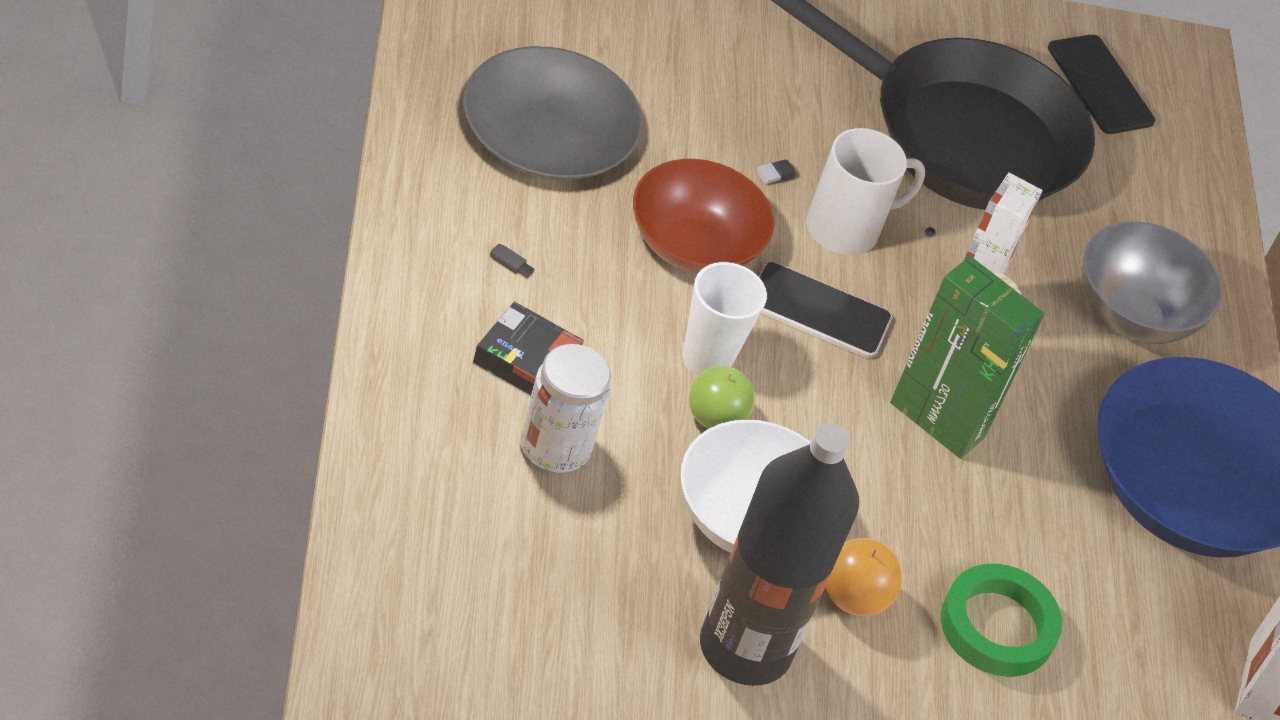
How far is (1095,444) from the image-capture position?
2.704 meters

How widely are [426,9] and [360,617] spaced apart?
79.0 centimetres

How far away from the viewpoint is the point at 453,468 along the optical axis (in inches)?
99.44

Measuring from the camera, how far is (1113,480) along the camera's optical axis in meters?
2.635

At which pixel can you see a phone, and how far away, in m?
(1101,84), 3.037 m

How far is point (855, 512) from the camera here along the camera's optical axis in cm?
228.3

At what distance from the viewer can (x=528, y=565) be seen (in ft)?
8.112

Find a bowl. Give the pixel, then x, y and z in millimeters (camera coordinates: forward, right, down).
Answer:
(552, 112), at (2842, -92, -260)

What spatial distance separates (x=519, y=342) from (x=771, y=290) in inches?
11.33

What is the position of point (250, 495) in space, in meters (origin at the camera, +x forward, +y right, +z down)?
(3.562, -0.512, 0.178)

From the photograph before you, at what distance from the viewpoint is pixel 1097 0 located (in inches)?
179.01

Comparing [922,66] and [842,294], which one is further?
[922,66]

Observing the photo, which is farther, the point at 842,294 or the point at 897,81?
the point at 897,81

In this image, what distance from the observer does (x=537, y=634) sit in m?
2.427

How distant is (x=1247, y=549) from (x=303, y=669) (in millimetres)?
912

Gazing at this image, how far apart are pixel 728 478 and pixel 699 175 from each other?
14.59 inches

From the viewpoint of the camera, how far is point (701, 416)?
2588 mm

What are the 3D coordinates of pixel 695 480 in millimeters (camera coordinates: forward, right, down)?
(2544, 52, 113)

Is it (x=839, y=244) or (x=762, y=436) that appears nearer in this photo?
(x=762, y=436)
